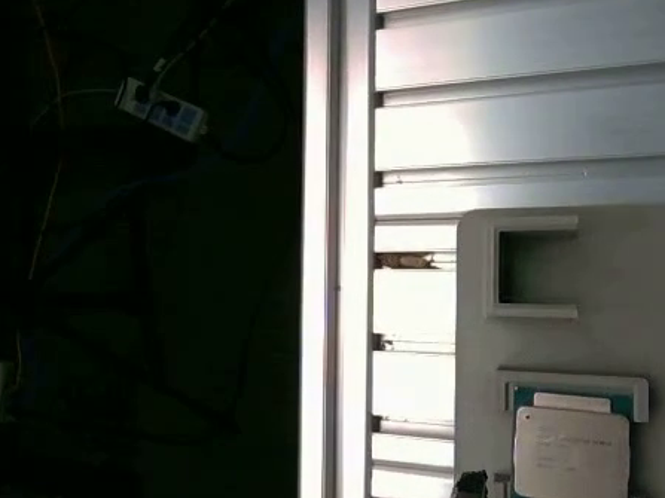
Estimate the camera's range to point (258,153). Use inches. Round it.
46
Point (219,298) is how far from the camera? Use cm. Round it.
118
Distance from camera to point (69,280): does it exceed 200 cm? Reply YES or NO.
NO
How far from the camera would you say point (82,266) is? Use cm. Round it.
131
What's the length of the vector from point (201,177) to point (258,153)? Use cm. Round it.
13
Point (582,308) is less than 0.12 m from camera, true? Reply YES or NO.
NO
